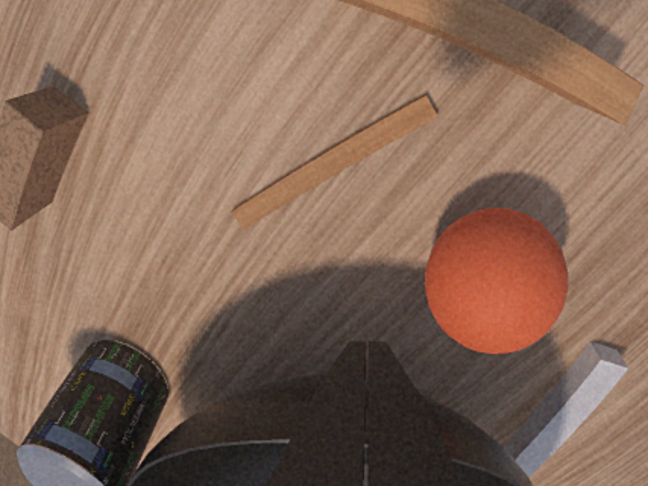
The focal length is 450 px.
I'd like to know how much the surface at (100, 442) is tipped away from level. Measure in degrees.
Approximately 90°
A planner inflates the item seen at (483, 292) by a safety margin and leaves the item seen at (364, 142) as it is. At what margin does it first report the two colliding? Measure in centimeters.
Approximately 5 centimetres
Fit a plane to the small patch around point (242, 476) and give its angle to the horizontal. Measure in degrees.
Approximately 46°
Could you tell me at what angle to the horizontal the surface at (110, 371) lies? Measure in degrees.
Approximately 90°
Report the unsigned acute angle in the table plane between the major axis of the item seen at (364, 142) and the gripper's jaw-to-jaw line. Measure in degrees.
Approximately 31°
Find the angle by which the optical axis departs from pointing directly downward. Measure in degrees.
Approximately 27°
